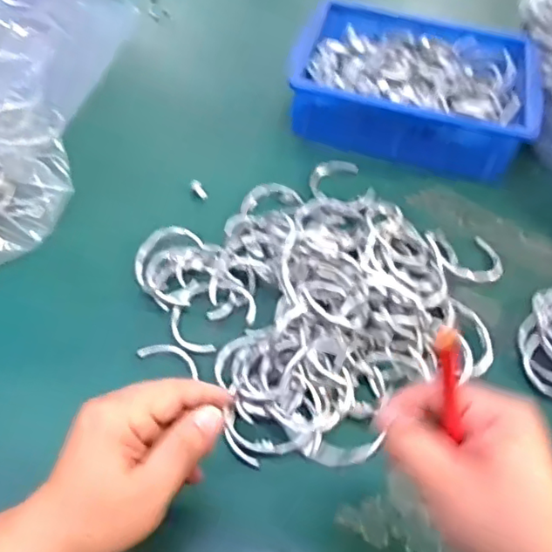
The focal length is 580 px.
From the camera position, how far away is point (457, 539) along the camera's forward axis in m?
0.269

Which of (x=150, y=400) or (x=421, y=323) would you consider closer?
(x=150, y=400)

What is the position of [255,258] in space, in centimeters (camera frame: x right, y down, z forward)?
(-1.8, -1.5, 51.0)

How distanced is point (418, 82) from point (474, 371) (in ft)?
0.966

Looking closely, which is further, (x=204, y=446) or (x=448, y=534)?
(x=204, y=446)

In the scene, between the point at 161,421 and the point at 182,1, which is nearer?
the point at 161,421

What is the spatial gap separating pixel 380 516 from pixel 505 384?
0.505 ft

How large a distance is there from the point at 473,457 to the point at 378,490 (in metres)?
0.147

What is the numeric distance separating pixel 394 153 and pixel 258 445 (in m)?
0.324

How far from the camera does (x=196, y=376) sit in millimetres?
442

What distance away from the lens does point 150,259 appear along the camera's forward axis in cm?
49.5

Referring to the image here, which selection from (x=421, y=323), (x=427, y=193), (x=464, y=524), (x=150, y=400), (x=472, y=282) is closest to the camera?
(x=464, y=524)

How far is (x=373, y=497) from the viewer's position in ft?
1.317

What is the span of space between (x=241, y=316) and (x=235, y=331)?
1.4 cm

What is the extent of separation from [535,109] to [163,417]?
458 millimetres

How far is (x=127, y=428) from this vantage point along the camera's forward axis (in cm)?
29.8

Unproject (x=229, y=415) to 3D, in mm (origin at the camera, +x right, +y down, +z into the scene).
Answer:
(-34, 100, 417)

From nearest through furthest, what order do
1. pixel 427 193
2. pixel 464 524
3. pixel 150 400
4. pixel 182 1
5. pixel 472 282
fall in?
pixel 464 524
pixel 150 400
pixel 472 282
pixel 427 193
pixel 182 1

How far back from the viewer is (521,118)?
1.853 feet

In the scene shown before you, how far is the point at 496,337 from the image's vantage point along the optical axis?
493 millimetres

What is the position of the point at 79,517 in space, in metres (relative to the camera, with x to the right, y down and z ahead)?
(-0.096, 0.118, 0.284)

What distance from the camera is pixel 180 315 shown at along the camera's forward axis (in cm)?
47.2

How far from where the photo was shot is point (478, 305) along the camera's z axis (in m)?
0.515
